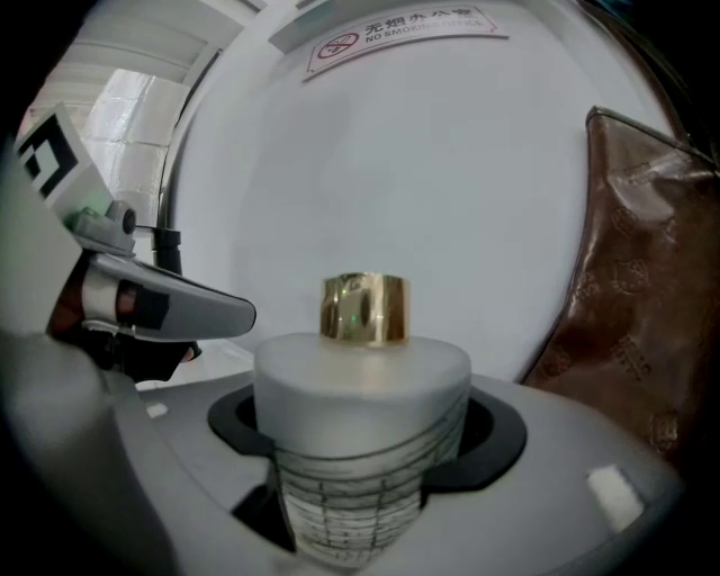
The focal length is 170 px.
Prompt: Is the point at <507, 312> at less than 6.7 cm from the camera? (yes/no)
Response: No.

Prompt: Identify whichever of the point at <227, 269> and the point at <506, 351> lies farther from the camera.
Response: the point at <227, 269>

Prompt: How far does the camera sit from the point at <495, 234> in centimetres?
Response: That's 9.3 cm.

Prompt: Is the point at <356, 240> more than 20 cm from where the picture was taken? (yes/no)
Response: No.

